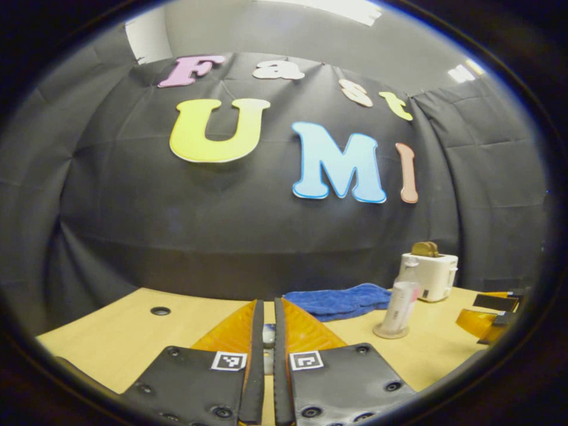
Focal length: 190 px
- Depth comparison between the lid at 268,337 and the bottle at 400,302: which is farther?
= bottle
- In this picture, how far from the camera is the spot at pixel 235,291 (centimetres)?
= 58.2
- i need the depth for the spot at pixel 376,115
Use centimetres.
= 76.2
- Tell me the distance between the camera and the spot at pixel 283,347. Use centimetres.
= 6.9
